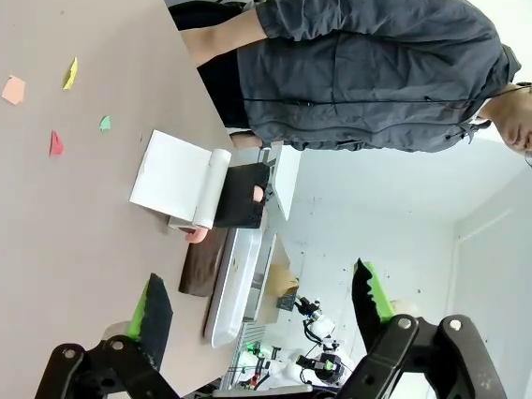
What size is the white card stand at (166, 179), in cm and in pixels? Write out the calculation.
Physical size ≈ 11.3 cm
Edge pixels: (138, 171), (220, 195)
Apparent size = √((220 - 138)² + (195 - 171)²) = 85 px
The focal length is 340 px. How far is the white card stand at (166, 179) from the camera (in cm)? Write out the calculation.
Depth = focal length · physical size / apparent size = 340 · 11.3 / 85 = 45.2 cm
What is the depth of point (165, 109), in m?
0.46
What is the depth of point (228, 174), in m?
0.46
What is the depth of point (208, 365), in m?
0.87
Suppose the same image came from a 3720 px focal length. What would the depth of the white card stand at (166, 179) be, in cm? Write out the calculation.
Depth = focal length · physical size / apparent size = 3720 · 11.3 / 85 = 494.5 cm
